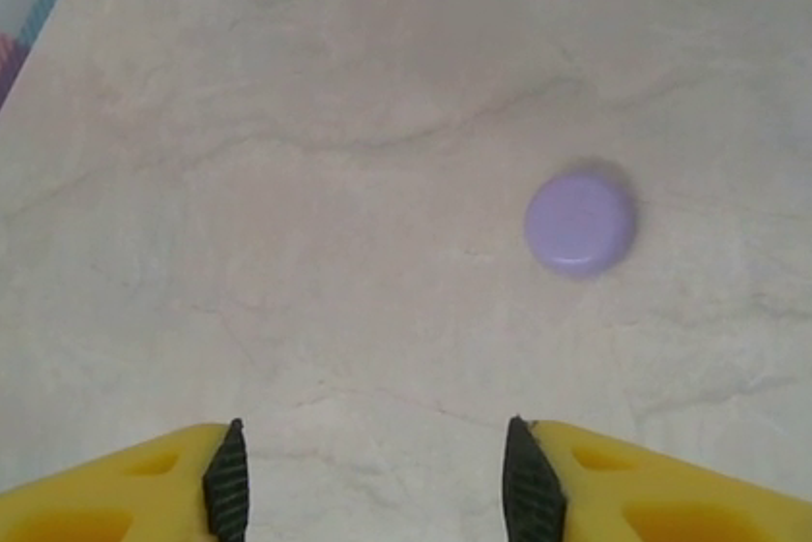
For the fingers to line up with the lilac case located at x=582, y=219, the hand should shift 99 millimeters to the right.
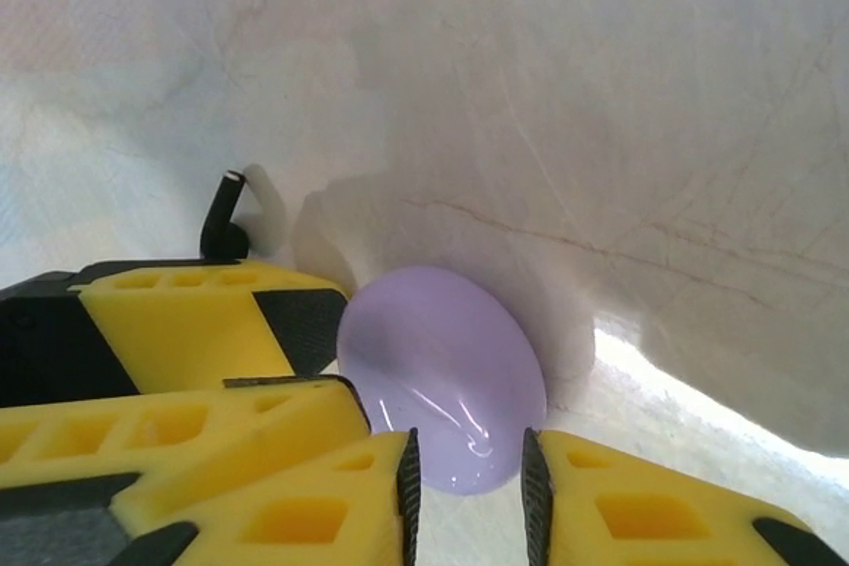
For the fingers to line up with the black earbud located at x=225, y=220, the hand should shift 68 millimeters to the left.
